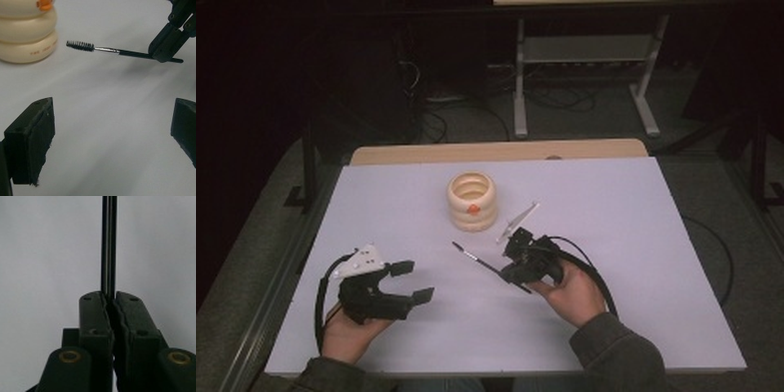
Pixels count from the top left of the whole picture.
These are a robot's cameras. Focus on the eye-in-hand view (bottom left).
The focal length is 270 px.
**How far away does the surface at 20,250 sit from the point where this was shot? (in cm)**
Roughly 17.5cm from the viewpoint.

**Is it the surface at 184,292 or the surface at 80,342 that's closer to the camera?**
The surface at 80,342 is closest.

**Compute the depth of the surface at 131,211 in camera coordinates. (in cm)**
I'd say 17.7cm.

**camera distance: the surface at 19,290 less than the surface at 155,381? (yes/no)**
no

